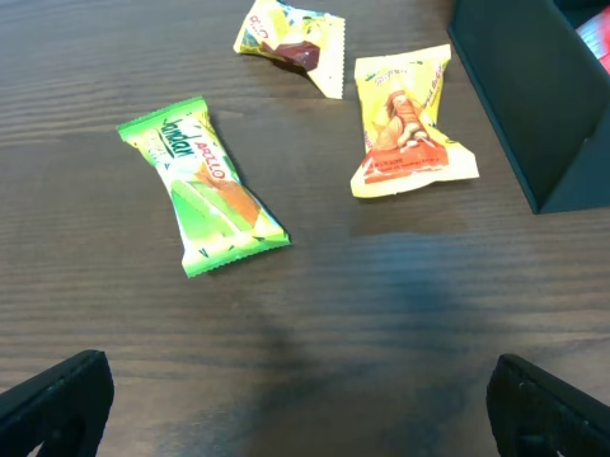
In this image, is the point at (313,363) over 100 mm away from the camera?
yes
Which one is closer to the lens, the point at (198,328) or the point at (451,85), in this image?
The point at (198,328), by the look of it.
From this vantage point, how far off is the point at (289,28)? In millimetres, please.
It's 293 mm away.
